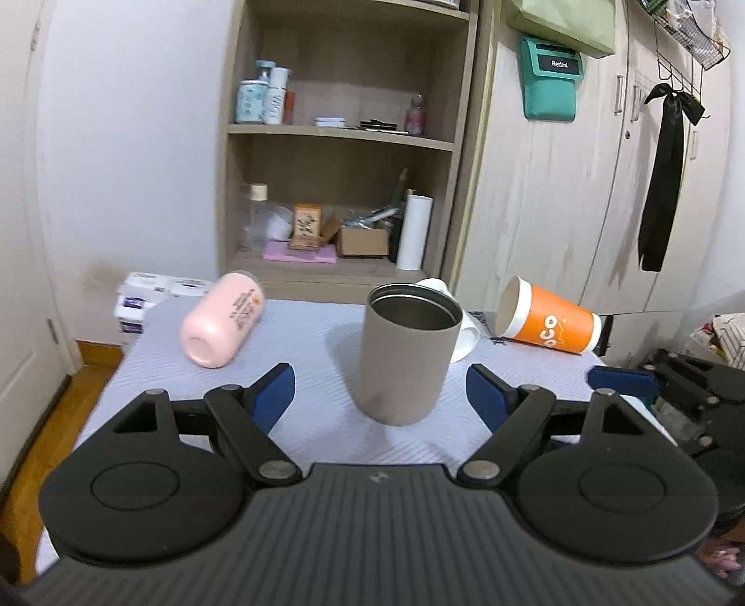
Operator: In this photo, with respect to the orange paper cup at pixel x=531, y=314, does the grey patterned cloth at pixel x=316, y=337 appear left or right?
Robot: left
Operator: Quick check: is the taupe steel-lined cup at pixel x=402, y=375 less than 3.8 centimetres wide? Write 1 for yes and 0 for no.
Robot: 0
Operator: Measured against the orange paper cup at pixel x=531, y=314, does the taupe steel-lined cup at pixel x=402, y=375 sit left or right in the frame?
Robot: left
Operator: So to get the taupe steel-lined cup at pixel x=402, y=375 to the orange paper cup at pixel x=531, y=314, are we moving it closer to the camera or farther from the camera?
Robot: farther
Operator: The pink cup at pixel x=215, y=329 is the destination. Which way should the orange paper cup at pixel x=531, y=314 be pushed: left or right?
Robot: left
